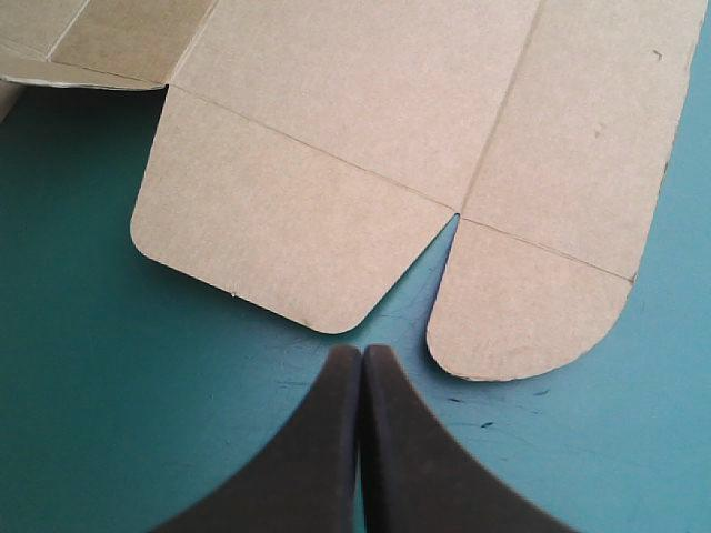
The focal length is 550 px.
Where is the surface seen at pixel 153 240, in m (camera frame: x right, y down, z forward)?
(-0.110, 0.000, 0.302)

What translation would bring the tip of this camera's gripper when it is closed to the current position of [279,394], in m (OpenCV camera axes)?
(-0.040, 0.046, 0.158)

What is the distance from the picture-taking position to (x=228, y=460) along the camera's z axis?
0.271m

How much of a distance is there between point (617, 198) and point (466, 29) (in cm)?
13.9

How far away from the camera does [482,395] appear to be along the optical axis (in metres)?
0.279

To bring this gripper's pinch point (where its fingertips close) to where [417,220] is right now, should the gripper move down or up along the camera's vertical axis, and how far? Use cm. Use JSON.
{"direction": "up", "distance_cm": 4.4}

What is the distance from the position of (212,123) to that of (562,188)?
20.7 cm

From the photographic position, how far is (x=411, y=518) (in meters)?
0.061

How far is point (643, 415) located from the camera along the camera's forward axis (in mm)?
275

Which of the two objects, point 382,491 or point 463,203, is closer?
point 382,491

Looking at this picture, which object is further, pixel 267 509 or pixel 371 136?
pixel 371 136

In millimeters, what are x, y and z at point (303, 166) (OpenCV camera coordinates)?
(-29, -43, 319)

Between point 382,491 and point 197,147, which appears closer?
point 382,491

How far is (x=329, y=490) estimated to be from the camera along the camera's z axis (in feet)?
0.222

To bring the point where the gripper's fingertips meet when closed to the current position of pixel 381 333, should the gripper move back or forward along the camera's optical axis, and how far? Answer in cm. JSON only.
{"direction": "forward", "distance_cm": 16.7}

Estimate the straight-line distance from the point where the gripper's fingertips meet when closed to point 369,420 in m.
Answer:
0.028

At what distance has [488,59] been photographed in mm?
342

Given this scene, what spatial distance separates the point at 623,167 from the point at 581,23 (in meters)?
0.101

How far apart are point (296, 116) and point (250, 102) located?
2.9 centimetres

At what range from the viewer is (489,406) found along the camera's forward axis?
0.277 meters

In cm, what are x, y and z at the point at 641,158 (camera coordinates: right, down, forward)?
(16.6, -4.8, 32.0)

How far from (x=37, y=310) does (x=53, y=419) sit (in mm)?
58

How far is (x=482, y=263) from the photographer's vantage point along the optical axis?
30.0 centimetres

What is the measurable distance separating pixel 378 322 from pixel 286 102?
14.4cm

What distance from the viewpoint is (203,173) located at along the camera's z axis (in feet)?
1.039
